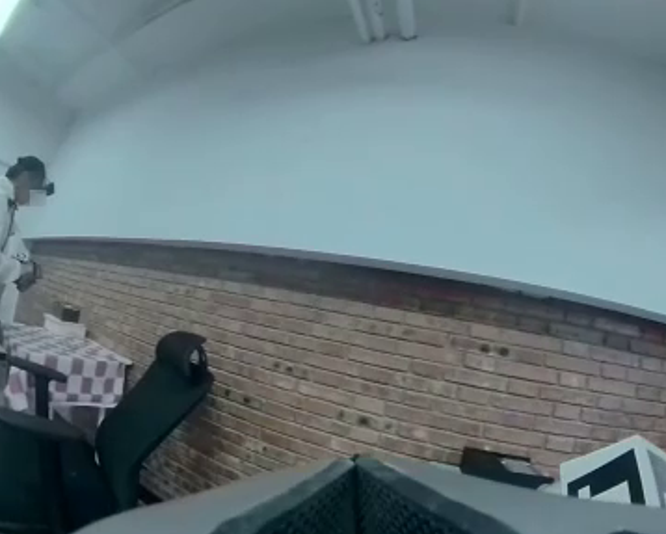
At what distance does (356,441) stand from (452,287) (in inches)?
27.15

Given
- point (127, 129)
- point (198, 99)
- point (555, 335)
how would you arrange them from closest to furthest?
point (555, 335) → point (198, 99) → point (127, 129)

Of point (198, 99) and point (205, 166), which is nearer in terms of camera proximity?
point (205, 166)

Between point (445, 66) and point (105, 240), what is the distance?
222.7 centimetres

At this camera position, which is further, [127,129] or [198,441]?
[127,129]

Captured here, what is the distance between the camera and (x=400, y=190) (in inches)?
41.49

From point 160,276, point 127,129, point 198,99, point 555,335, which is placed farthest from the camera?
point 127,129

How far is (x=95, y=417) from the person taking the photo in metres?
1.11

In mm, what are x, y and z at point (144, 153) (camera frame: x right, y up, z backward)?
(-1270, 808, -1726)

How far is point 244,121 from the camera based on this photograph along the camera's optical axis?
1.47 metres

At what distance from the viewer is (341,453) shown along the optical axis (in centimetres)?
90.6

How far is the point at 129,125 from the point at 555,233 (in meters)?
2.87

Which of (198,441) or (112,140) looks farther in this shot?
(112,140)

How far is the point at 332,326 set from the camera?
1091mm

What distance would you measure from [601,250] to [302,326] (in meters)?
1.17

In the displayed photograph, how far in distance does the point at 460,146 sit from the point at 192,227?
48.70 inches

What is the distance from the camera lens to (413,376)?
0.94 m

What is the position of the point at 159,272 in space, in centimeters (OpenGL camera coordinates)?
(-98.9, -0.4, -149.3)

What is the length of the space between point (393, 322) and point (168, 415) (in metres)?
0.87

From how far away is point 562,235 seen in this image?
2.700ft

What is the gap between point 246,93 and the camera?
156.4cm

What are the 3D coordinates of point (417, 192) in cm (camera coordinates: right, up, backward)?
(31.1, 28.4, -103.2)

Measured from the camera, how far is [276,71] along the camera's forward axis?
5.122 ft
